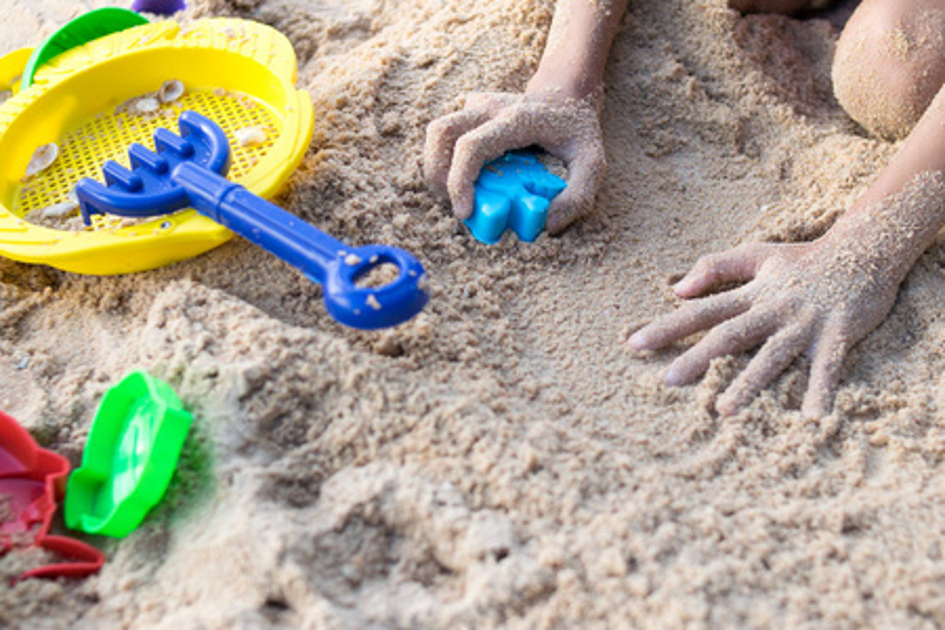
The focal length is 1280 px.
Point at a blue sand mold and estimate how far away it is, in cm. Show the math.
Position in the image: (513, 198)
Opposite edges: (477, 238), (542, 164)
Span in the image = sqrt((542 - 477)^2 + (238 - 164)^2) = 98 px
Actual span: about 5.3 cm
Distance = focal length * actual span / span in the image = 1280 * 5.3 / 98 = 69.2 cm
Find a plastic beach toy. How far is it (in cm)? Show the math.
Position in the image: (253, 221)
Opposite edges: (106, 162), (421, 305)
Span in the image = sqrt((421 - 106)^2 + (305 - 162)^2) = 346 px
Actual span: about 16.9 cm
Distance = focal length * actual span / span in the image = 1280 * 16.9 / 346 = 62.5 cm
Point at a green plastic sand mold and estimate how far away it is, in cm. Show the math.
Position in the image: (127, 456)
Opposite edges: (93, 532), (160, 381)
Span in the image = sqrt((160 - 93)^2 + (532 - 381)^2) = 165 px
Actual span: about 7.6 cm
Distance = focal length * actual span / span in the image = 1280 * 7.6 / 165 = 59.0 cm
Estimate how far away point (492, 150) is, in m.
0.703
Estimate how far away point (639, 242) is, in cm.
72.7
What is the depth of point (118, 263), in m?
0.673
